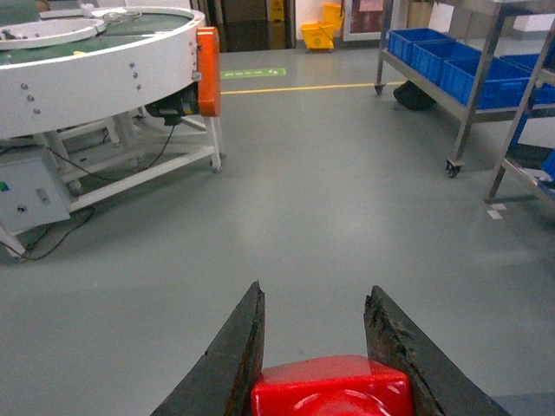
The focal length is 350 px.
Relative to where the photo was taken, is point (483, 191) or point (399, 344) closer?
point (399, 344)

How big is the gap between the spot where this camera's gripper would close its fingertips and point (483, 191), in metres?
2.185

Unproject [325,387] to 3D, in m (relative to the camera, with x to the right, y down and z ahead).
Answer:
(0.009, 0.035, 0.071)

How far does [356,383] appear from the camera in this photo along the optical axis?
7.3 cm

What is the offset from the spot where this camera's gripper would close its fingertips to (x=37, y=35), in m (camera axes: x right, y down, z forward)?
(-1.388, -1.043, 1.850)

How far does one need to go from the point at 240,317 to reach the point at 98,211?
213.1 centimetres

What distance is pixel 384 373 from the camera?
78mm

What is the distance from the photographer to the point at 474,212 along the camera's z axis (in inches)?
71.28

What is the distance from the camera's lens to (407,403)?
7.0cm

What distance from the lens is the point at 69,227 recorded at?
6.072 feet

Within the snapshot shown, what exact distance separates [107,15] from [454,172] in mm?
2387

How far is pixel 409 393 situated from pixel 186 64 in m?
1.842

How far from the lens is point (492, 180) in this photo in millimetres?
1807

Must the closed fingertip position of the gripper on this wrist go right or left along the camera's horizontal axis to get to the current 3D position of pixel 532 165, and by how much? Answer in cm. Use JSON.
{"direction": "right", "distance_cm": 126.0}

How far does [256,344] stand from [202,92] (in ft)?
6.172

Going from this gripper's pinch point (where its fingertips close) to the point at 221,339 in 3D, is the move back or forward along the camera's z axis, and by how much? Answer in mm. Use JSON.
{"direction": "back", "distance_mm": 27}

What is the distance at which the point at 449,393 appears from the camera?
63mm

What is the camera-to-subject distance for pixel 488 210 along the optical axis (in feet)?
5.987

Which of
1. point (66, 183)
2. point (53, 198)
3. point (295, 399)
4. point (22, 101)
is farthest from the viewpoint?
point (66, 183)

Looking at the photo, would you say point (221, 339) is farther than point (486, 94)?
No

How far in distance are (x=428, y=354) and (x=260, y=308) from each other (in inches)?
1.57

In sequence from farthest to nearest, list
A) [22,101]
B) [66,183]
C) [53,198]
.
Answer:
[66,183]
[53,198]
[22,101]

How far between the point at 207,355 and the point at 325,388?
2.5 cm

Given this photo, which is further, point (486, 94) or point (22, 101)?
point (486, 94)

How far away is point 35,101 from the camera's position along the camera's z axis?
4.152 ft

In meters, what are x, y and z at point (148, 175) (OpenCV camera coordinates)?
(-0.749, -0.229, 1.938)

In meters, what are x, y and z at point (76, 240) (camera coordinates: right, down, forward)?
(-1.047, 0.122, 1.760)
